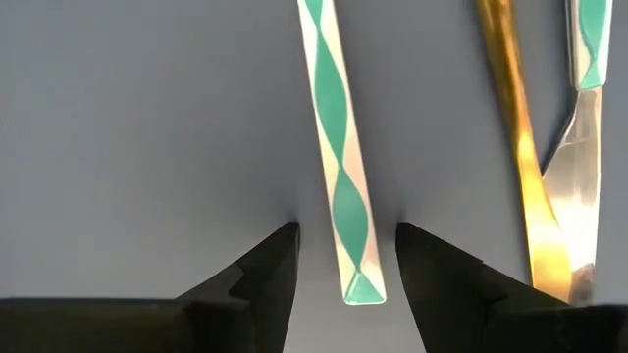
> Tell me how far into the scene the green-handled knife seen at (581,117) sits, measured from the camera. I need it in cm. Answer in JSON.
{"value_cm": 10}
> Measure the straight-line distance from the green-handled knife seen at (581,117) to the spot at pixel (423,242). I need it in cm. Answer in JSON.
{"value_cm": 6}
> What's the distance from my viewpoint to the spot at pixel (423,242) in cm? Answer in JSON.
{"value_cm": 9}
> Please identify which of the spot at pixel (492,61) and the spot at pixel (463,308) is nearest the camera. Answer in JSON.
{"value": "spot at pixel (463,308)"}
